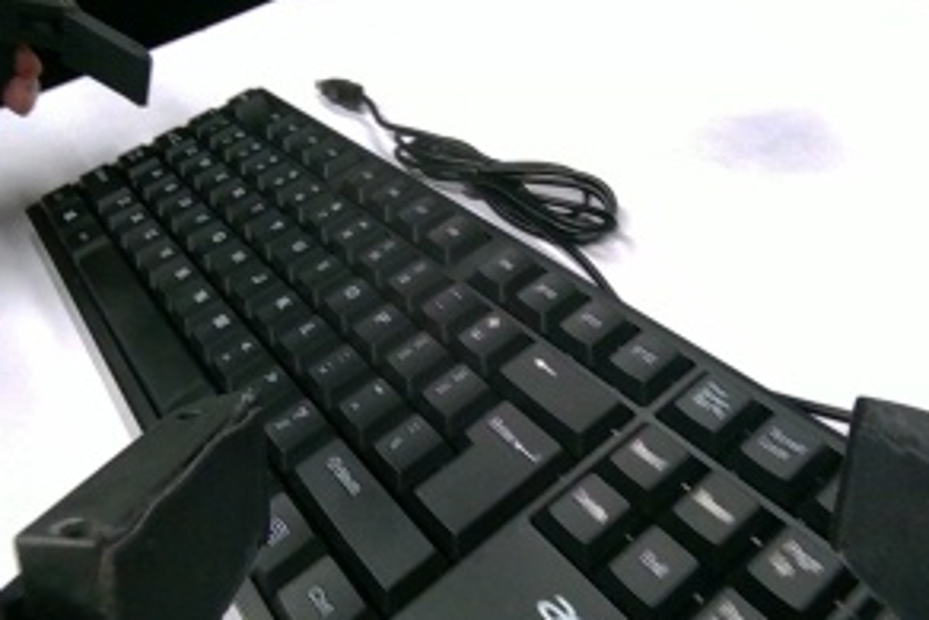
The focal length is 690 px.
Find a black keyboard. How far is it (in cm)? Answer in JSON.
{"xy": [551, 580], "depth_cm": 14.7}
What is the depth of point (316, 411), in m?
0.19
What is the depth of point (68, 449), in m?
0.22
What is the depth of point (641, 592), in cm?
13.7
